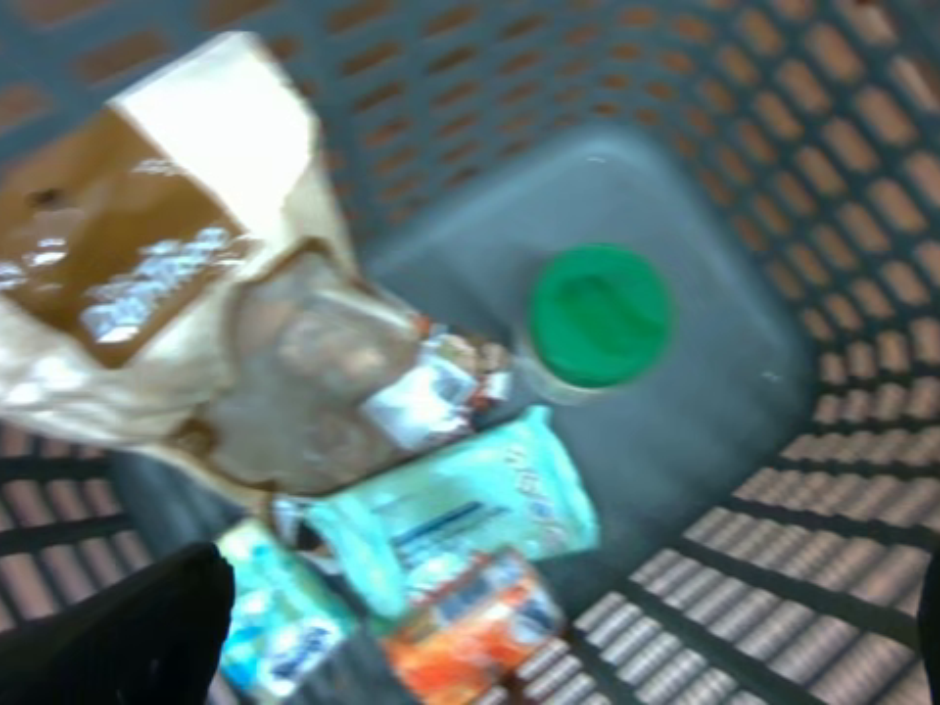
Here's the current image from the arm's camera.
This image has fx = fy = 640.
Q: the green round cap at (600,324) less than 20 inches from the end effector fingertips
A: yep
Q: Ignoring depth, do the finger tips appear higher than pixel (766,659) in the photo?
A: yep
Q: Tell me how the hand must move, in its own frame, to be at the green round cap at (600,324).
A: right by 0.8 inches, down by 1.7 inches and forward by 7.8 inches
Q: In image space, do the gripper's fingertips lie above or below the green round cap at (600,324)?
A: below
